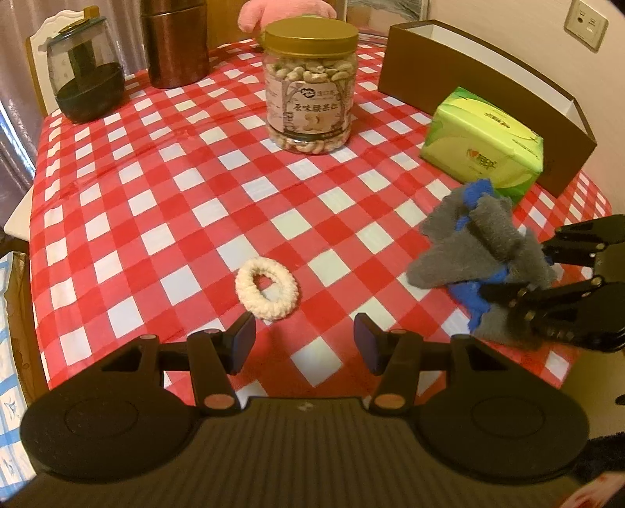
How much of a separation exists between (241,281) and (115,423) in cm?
16.4

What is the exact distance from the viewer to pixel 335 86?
0.817ft

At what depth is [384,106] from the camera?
0.390m

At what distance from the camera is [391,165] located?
312 mm

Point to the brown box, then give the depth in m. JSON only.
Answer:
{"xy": [484, 94], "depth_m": 0.304}

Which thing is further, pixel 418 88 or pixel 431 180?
pixel 418 88

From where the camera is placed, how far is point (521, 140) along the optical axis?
0.233m

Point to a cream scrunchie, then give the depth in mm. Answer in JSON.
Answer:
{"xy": [268, 291], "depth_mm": 221}

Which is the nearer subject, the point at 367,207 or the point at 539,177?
the point at 367,207

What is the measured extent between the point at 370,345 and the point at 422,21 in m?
0.574

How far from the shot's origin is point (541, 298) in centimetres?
15.5

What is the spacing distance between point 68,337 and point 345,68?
346mm

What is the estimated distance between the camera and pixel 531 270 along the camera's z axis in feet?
0.564

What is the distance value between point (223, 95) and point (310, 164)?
0.659 feet

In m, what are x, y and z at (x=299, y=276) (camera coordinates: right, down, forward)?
(-0.004, 0.024, 0.231)

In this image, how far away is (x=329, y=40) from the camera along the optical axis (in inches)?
8.22

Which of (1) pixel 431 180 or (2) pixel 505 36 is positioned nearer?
(1) pixel 431 180

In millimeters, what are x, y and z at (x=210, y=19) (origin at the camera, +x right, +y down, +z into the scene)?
(-199, -477, 450)

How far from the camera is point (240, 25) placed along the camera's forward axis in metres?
0.406
